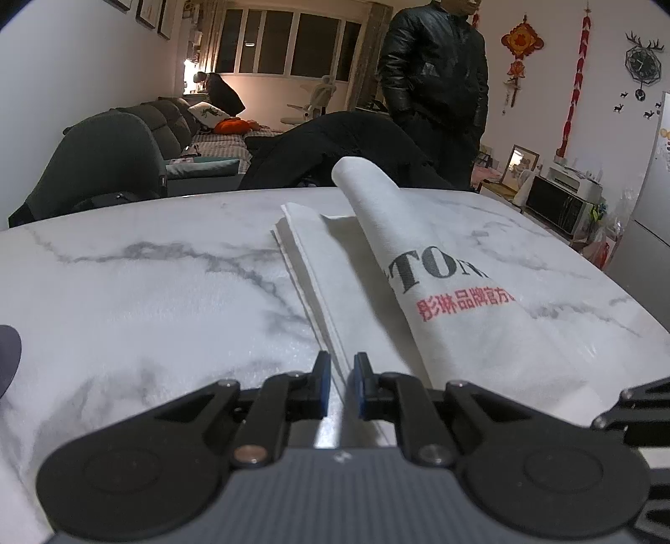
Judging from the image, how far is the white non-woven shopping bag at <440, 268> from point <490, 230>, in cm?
27.6 centimetres
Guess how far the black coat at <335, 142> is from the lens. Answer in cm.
76.9 centimetres
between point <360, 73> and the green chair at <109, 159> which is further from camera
point <360, 73>
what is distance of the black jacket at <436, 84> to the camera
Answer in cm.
99.8 centimetres
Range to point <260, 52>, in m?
3.550 metres
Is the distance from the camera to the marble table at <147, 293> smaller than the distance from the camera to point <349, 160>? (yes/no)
yes
